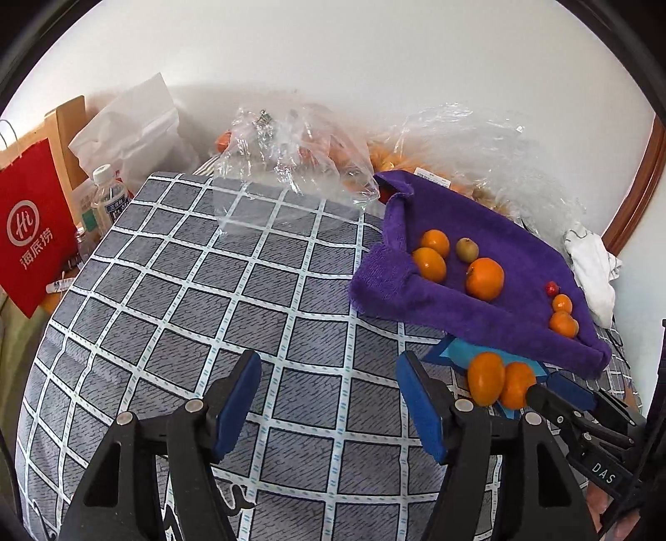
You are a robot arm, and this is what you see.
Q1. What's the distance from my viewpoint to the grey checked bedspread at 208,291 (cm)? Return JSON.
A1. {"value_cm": 17.3}

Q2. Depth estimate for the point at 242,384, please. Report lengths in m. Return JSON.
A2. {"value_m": 0.087}

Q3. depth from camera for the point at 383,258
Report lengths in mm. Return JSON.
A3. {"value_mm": 171}

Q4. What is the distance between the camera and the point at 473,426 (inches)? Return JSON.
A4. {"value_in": 2.4}

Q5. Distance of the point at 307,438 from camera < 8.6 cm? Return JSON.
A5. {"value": false}

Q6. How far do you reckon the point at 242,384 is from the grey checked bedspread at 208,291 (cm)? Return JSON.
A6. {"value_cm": 10.8}

